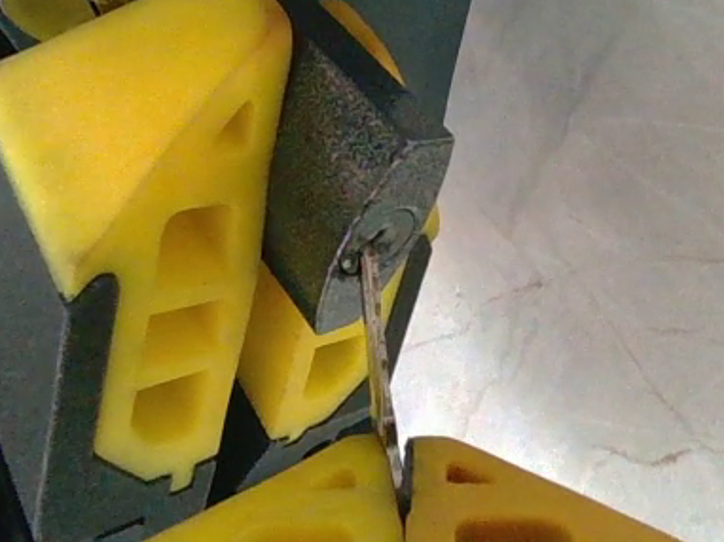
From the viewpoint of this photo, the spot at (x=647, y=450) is 18.3 cm away.
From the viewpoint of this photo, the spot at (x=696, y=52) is 15.0 cm away.
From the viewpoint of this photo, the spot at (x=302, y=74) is 8.7 cm away.
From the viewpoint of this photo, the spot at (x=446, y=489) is 7.8 cm away.
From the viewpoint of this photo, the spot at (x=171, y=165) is 8.4 cm away.
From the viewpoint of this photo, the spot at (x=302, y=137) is 8.8 cm away.
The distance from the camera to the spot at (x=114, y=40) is 8.7 cm.
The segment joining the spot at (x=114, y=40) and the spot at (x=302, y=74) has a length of 2.3 cm.
